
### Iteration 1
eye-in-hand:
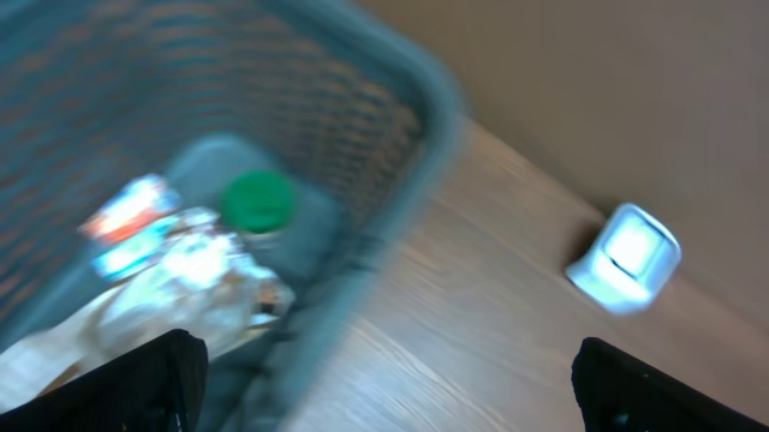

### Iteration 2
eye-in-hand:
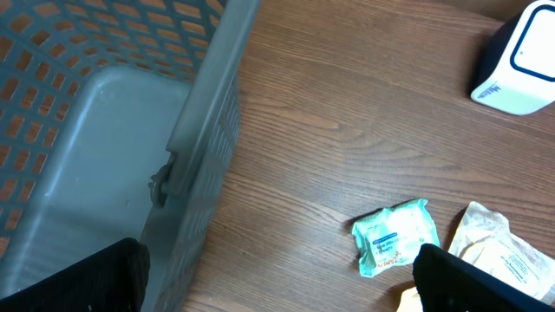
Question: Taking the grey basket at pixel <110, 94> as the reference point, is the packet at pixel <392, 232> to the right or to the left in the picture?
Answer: Right.

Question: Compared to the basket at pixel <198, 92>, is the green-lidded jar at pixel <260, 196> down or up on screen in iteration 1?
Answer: Down.

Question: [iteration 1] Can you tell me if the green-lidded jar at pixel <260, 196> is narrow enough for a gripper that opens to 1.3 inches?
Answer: No.

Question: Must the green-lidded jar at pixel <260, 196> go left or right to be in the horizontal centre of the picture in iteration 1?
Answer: Right.

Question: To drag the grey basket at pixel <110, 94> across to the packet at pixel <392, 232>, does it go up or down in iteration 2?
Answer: Down.

